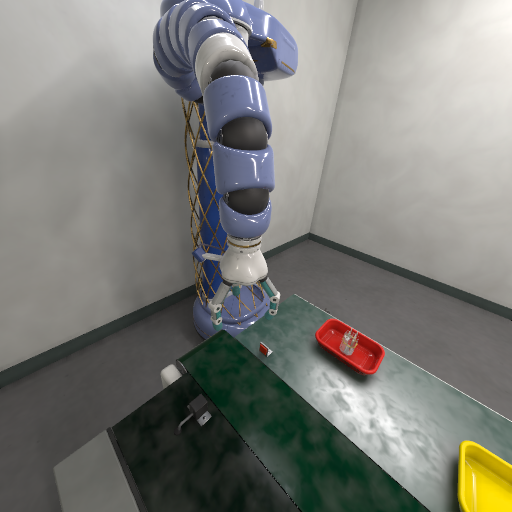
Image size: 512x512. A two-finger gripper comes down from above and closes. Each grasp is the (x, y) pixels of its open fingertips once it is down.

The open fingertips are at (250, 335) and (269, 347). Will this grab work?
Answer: No

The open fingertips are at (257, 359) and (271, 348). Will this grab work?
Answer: Yes

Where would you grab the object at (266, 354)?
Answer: [[253, 346], [274, 358]]

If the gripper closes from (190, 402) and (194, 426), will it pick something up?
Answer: Yes

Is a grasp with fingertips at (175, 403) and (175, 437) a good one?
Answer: No

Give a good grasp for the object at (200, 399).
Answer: [[181, 412], [216, 411]]

